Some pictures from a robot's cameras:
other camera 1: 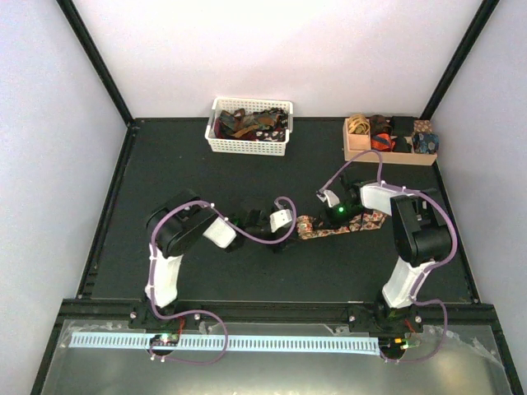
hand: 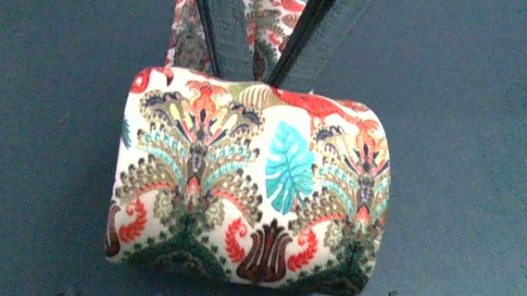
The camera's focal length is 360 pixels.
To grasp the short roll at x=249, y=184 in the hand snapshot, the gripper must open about 2.5 in.
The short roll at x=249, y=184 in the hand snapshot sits 3.2 in from the camera.
